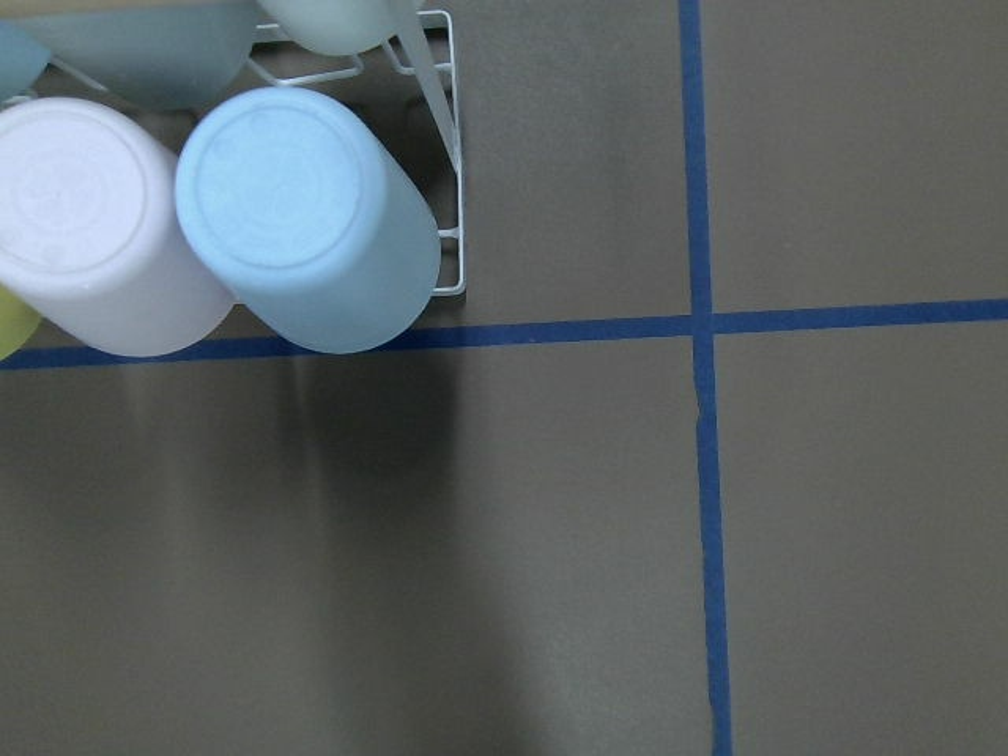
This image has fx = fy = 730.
Question: Give your best guess for how wide the blue cup near 307,219 is. Give it in millimetres.
Answer: About 57 mm

Question: Camera-to-pink cup near 96,219 range (millimetres)?
Answer: About 198 mm

